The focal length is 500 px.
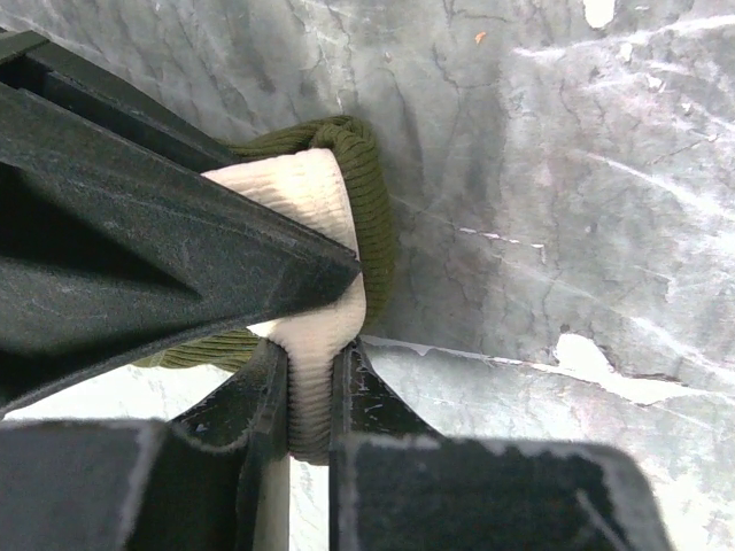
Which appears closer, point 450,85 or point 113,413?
point 450,85

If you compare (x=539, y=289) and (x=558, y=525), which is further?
(x=539, y=289)

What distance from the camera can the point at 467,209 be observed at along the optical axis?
123 millimetres

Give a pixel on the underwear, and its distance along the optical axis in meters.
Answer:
[377, 201], 0.122 meters

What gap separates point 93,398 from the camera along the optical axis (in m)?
0.230

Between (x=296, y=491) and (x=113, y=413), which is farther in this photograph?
(x=113, y=413)

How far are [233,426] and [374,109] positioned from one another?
0.082 m

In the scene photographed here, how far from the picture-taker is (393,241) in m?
0.130

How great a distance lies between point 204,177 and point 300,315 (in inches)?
1.52

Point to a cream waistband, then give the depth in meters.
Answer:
(304,195), 0.110 meters

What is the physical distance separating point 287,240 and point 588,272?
70mm

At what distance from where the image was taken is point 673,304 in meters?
0.114

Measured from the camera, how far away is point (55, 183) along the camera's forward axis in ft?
0.281

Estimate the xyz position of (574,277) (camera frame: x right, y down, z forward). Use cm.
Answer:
(4.9, 0.0, 12.0)

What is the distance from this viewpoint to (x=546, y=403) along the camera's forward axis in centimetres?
13.7

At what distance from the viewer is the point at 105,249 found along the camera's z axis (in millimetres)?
95

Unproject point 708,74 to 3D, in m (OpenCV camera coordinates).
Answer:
(0.063, -0.037, 0.095)

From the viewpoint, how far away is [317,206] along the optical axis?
111mm

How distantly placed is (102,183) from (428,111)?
7.2cm
